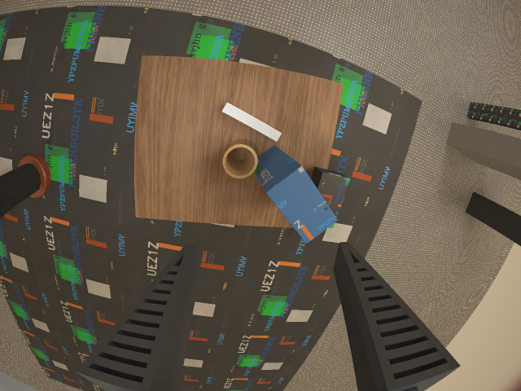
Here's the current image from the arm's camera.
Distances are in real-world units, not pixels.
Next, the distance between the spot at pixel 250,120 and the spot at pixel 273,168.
10.6 cm
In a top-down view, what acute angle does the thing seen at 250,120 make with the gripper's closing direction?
32 deg
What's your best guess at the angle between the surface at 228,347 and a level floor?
0 deg
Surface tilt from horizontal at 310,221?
0 deg
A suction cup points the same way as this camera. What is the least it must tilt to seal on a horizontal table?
23 deg
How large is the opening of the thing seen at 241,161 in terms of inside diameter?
4.4 cm
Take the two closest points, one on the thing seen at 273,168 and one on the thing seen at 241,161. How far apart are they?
0.4 cm
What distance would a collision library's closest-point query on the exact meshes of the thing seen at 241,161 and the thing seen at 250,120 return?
3.2 cm
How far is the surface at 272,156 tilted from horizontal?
90 deg
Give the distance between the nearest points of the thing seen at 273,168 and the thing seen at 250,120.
0.9 cm
